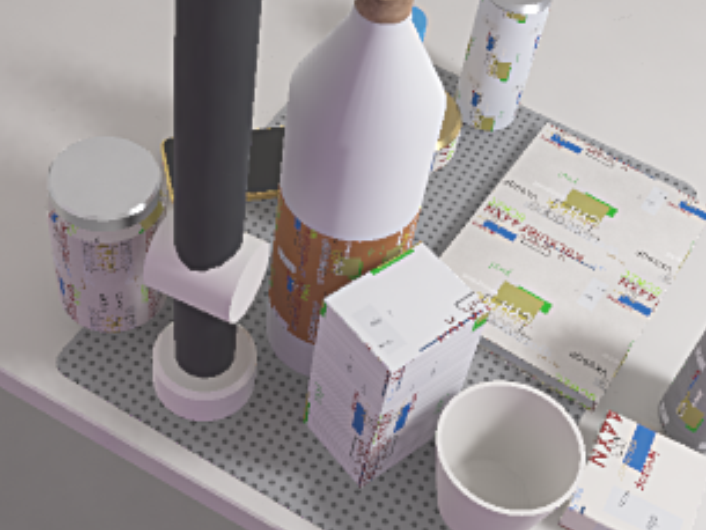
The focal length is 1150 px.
### Need depth of the cup near [505, 461] from the camera. Tell me briefly.
Somewhere near 76.9 cm.

### Need depth of the box near [390, 359] from the camera. Tell me briefly.
Somewhere near 64.5 cm.

### Need depth of the can near [503, 47] from the camera. Tell me briefly.
Somewhere near 88.9 cm.

### Need depth of the spot at pixel [177, 153] from the camera. Tell me briefly.
Somewhere near 59.9 cm.

### Need depth of the spot at pixel [341, 248] from the camera. Tell me briefly.
Somewhere near 68.4 cm.

### Need depth of the spot at pixel [434, 170] from the camera. Tell me briefly.
Somewhere near 92.4 cm.

### What depth does the camera see the spot at pixel [484, 408] at? Answer in a sentence.
It's 73.7 cm away.

### Give me the depth of the spot at pixel [214, 70]. Answer in a sentence.
Its depth is about 54.0 cm.

